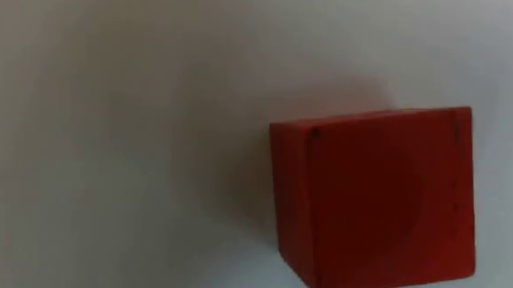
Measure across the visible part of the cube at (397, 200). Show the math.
Real size: about 6.6 cm
Edge pixels: (276, 210), (473, 194)
Size in the image = sqrt((473 - 276)^2 + (210 - 194)^2) = 198 px
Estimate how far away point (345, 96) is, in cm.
20.4
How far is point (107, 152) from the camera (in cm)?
19.6
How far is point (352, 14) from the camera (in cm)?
20.1
